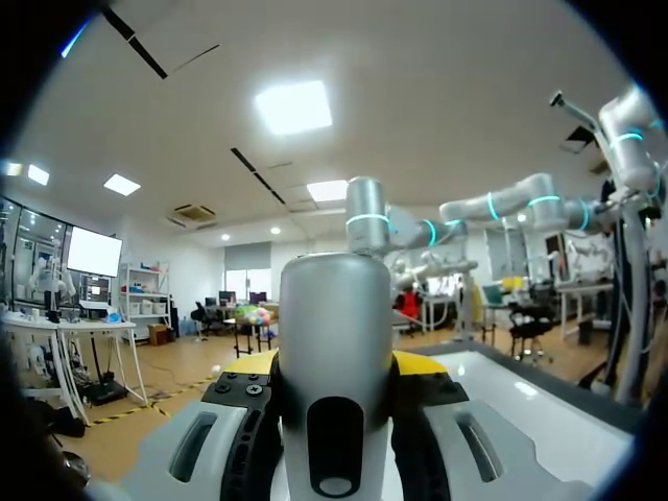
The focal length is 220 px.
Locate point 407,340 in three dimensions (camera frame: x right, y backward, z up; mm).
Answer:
(1229, -3650, -1488)

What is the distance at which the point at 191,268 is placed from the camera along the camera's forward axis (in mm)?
4586

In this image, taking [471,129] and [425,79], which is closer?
[425,79]

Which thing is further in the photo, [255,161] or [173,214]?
[173,214]

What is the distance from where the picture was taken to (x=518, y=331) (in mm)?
1650

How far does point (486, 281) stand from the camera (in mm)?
4321

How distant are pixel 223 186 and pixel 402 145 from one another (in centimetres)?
255.0

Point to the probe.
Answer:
(335,314)

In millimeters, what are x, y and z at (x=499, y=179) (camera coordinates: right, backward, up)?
(2757, -2892, 1362)

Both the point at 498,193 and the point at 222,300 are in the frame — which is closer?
the point at 498,193

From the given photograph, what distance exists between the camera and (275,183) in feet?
9.971

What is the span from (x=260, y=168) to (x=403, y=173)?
6.610 ft

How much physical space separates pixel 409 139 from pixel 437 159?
0.628 meters

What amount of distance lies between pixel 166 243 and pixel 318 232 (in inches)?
144.78

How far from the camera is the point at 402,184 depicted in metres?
3.288

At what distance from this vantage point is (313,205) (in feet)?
12.977

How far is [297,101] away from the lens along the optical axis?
5.011 ft

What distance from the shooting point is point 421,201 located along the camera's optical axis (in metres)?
3.901
